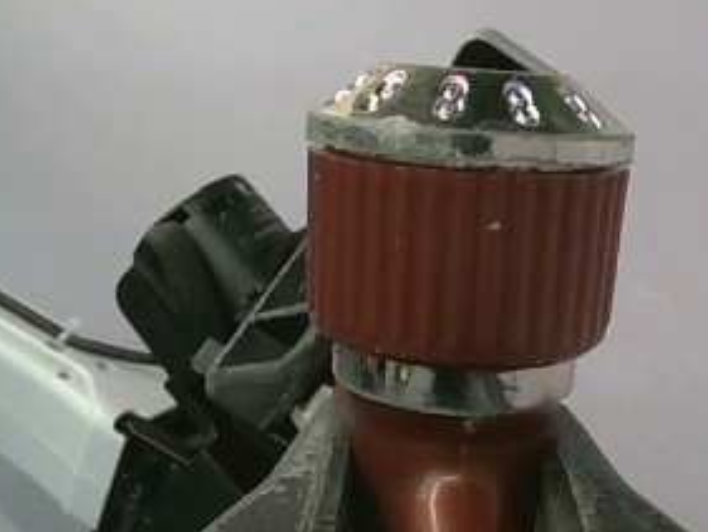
**Question:** Work out how far the ribbed knob @ [469, 238] is from the camera's viewpoint. Use a full sentence.
**Answer:** As far as I can tell, the ribbed knob @ [469, 238] is 107 millimeters from the camera.

**Question:** Report the depth value at pixel [643, 21]. Use a full sentence.
**Answer:** The distance from the camera to pixel [643, 21] is 722 millimeters.

**Question:** How far away does pixel [626, 152] sit from the point where this was shot? Use a full sentence.
**Answer:** The range from the camera to pixel [626, 152] is 117 millimeters.

**Question:** Check whether the distance from the camera to pixel [401, 36] exceeds 530 millimeters.
**Answer:** yes

**Question:** Give the depth of pixel [31, 205] relative to the camera. Use a full sentence.
**Answer:** The z-distance from the camera to pixel [31, 205] is 737 millimeters.

